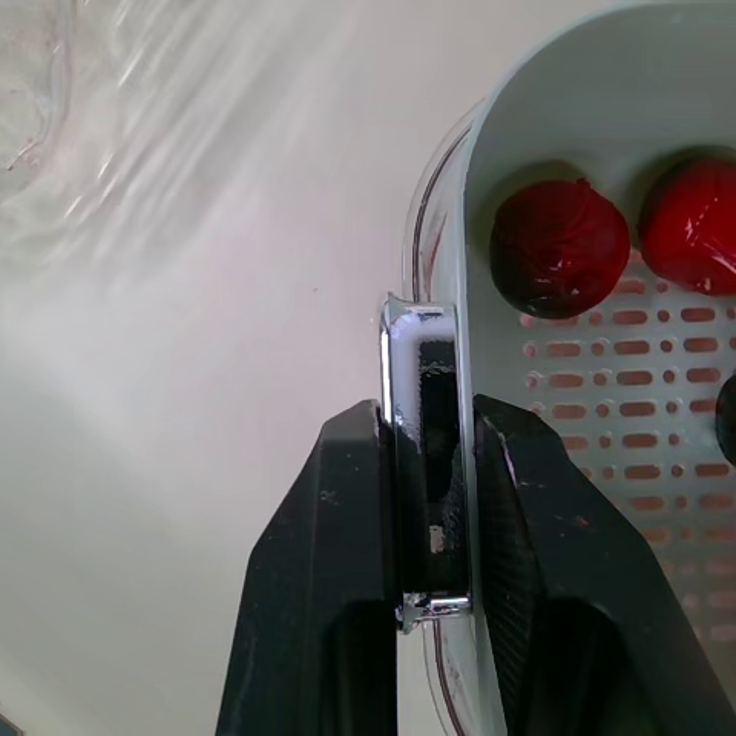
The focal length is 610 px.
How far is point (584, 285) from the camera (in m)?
0.129
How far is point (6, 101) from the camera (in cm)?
21.1
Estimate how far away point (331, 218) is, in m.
0.194
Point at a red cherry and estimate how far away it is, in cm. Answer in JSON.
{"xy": [713, 218], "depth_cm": 12.6}
